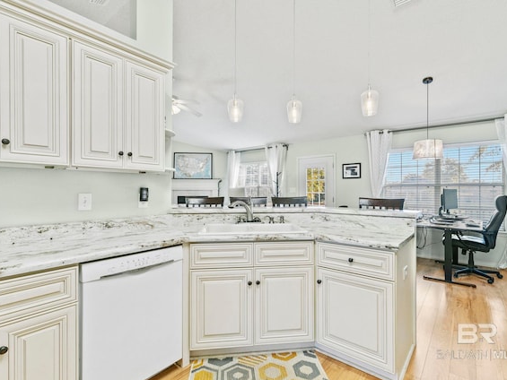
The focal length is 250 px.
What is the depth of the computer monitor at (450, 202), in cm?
386.9
